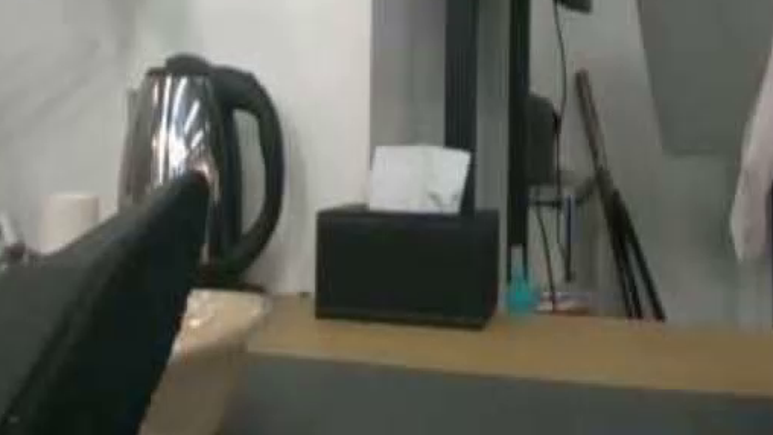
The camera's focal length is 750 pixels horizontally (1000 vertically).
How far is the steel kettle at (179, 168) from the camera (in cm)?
89.1
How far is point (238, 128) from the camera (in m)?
0.95
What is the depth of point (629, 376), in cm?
65.6
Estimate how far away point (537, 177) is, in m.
2.00
